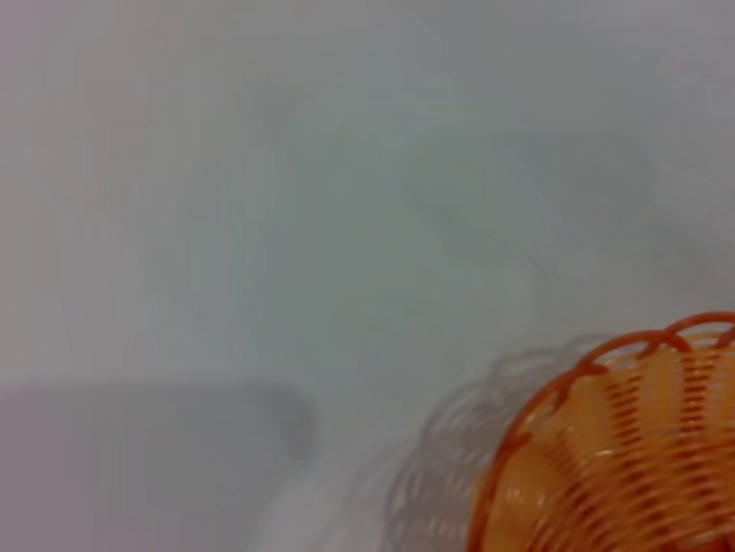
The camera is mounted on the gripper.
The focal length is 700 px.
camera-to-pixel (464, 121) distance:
0.262 metres
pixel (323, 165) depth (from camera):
0.242 metres
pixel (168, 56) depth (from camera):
0.251 metres
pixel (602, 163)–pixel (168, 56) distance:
0.165 metres
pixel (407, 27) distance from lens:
0.277 metres
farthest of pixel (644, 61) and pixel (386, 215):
Pixel (644, 61)
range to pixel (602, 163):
0.267 metres
